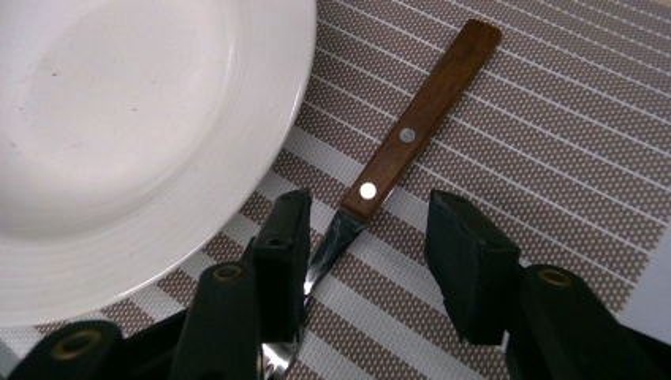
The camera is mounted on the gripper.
- Which way, right or left, is the correct direction to pan the camera to centre the handle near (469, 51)?
= right
- Between saying the handle is on the photo's right and saying it is on the photo's left, which is the mistake, the second or the first?
= the second
